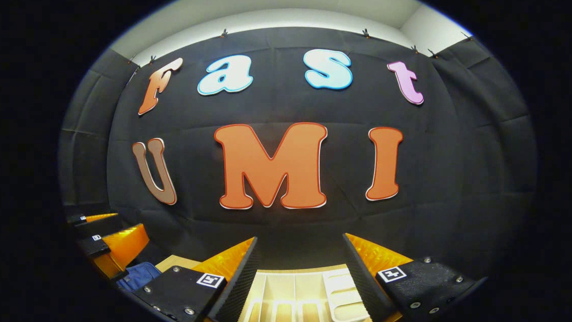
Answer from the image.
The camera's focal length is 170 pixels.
(1) Tell me the distance between the camera and pixel (x=385, y=89).
(A) 49.4 centimetres
(B) 24.2 centimetres
Solution: (A) 49.4 centimetres
(2) Pixel (x=272, y=184) is how far from the camera?
(A) 21.2 centimetres
(B) 49.9 centimetres
(C) 32.5 centimetres
Solution: (B) 49.9 centimetres
(3) Out of pixel (x=228, y=81) and pixel (x=406, y=265), which is closer in?
(A) pixel (x=406, y=265)
(B) pixel (x=228, y=81)
Solution: (A) pixel (x=406, y=265)
(4) Find the distance between pixel (x=375, y=147) and the camera.
(A) 76.4 centimetres
(B) 49.4 centimetres
Solution: (B) 49.4 centimetres
